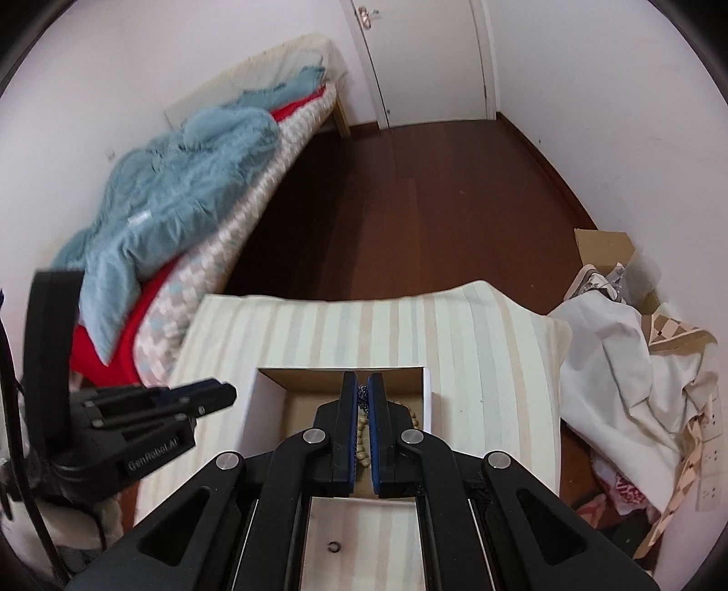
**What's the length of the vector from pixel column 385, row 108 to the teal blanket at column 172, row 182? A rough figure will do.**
About 165 cm

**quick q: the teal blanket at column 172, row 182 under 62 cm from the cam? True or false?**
False

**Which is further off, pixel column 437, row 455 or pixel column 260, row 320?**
Pixel column 260, row 320

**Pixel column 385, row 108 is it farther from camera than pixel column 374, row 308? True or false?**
True

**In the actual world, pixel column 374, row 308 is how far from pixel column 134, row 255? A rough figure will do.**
About 50 cm

